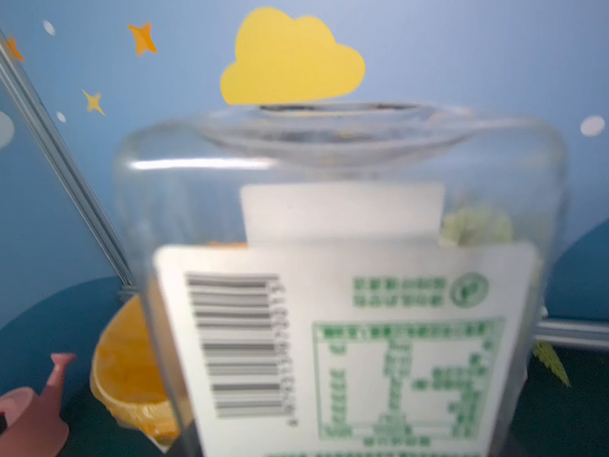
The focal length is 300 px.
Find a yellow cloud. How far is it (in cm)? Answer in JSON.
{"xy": [292, 65], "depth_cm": 46.9}
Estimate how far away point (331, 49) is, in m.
0.445
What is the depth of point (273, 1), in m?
0.432
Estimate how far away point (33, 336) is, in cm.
65.9
